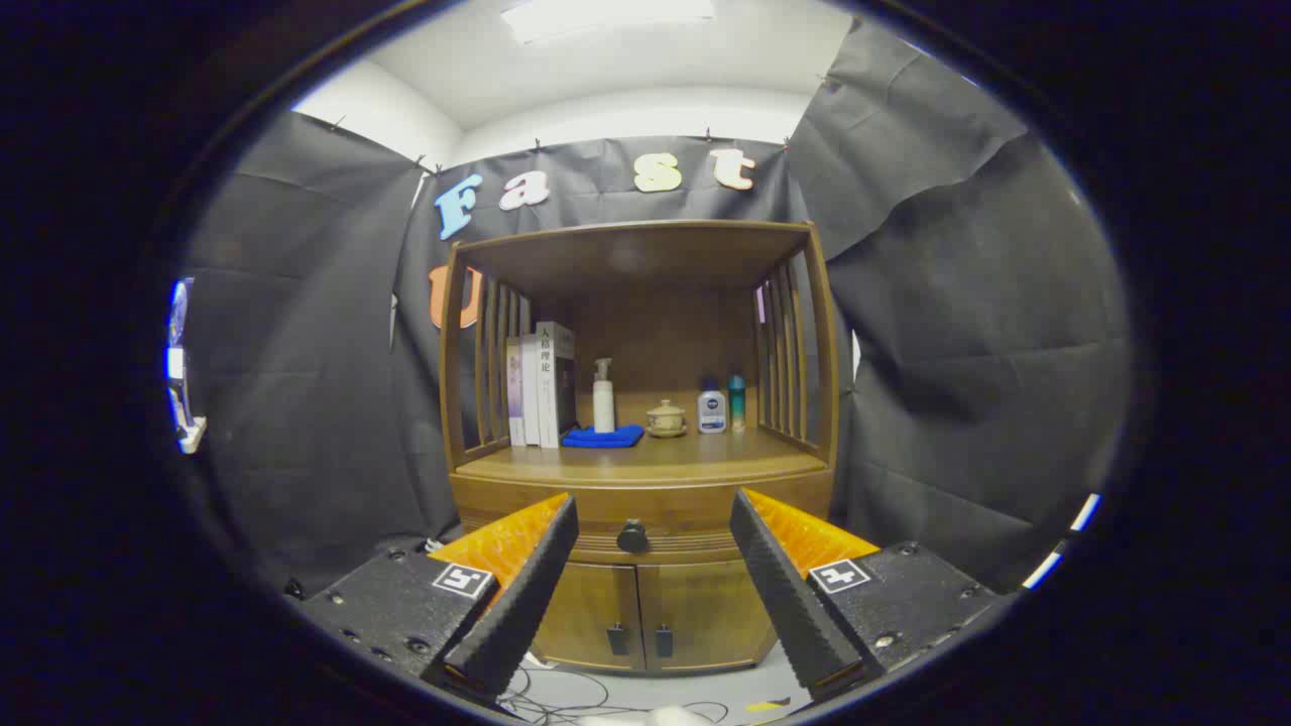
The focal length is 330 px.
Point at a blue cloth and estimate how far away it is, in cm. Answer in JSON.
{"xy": [585, 440], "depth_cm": 59.2}
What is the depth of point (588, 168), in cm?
113.1
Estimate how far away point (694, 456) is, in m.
0.511
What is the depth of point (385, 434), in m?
0.887
